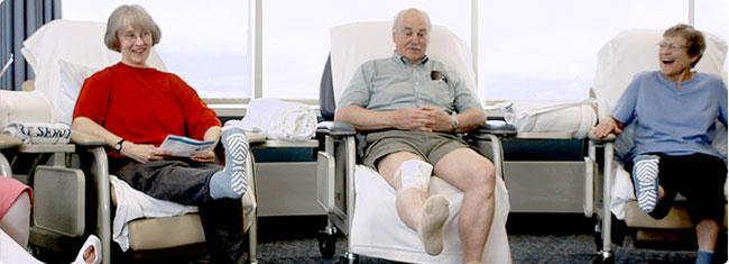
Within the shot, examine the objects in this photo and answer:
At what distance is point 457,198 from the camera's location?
2.18m

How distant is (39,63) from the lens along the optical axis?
261 cm

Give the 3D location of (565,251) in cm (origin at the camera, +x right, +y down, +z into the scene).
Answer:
(87, 51, 307)

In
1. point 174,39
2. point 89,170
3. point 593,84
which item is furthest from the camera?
point 174,39

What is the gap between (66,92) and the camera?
2383 millimetres

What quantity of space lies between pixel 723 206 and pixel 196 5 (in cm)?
256

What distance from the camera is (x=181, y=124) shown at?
2.36 metres

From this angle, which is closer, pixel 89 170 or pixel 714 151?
pixel 89 170

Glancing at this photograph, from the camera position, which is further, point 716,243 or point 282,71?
point 282,71

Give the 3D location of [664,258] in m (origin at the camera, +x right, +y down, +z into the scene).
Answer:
(1.23, 0.52, 2.93)

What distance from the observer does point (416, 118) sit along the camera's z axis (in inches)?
99.3

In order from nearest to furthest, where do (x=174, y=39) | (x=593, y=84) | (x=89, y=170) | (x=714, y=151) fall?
(x=89, y=170), (x=714, y=151), (x=593, y=84), (x=174, y=39)

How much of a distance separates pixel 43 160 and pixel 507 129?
1.52 m

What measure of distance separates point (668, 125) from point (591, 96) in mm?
525

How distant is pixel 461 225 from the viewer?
2111 mm

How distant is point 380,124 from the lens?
8.38 ft

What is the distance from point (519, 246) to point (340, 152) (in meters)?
1.09

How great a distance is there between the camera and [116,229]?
1.95 meters

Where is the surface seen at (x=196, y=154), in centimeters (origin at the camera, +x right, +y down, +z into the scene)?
(-52, 7, 220)

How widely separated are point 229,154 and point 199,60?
6.21 feet

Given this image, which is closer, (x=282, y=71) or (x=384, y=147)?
(x=384, y=147)

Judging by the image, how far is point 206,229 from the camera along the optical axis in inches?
79.0

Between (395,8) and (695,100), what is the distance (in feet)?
5.56
